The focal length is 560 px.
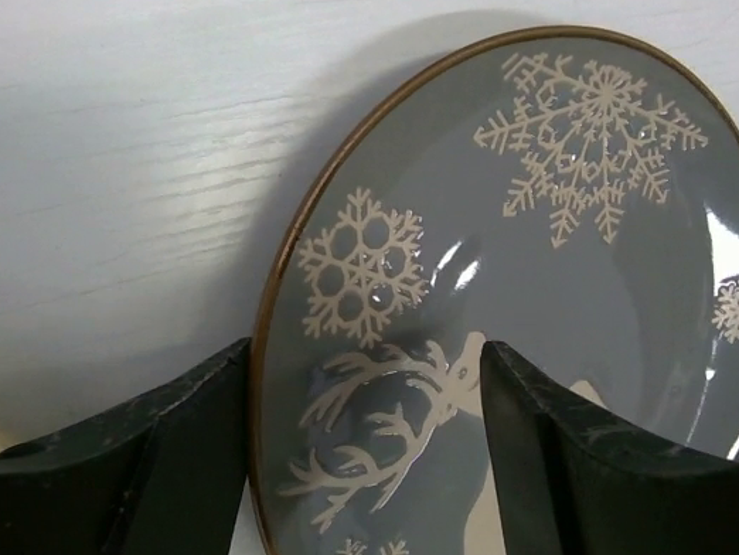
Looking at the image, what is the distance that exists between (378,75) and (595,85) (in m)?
0.066

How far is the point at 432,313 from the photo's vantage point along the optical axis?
0.537ft

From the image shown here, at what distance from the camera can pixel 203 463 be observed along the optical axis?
0.341 feet

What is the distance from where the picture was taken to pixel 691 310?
20.9 cm

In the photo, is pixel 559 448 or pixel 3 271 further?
pixel 3 271

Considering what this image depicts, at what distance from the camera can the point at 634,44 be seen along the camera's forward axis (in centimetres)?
16.1

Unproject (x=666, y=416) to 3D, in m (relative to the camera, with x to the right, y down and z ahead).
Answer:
(0.116, 0.055, 0.211)

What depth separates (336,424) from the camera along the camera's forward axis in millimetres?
150

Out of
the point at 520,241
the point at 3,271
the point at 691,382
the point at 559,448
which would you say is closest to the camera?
the point at 559,448

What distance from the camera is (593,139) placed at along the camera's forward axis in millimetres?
175

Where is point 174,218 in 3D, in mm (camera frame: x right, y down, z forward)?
(-48, -14, 139)

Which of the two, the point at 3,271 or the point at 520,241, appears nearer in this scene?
the point at 3,271

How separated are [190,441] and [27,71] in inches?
3.48

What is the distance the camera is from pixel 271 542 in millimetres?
139

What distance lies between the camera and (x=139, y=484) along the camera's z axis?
0.079m

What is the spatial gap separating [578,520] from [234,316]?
103 mm

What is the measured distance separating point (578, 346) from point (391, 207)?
9.1 cm

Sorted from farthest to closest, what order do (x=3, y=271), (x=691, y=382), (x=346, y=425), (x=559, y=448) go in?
(x=691, y=382)
(x=346, y=425)
(x=3, y=271)
(x=559, y=448)

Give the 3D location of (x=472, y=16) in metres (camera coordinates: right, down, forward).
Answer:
(0.031, -0.078, 0.167)

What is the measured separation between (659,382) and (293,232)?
0.522 feet

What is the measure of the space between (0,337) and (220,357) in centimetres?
4.9

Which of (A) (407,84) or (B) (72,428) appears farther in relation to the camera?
(A) (407,84)

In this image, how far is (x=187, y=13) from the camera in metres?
0.135
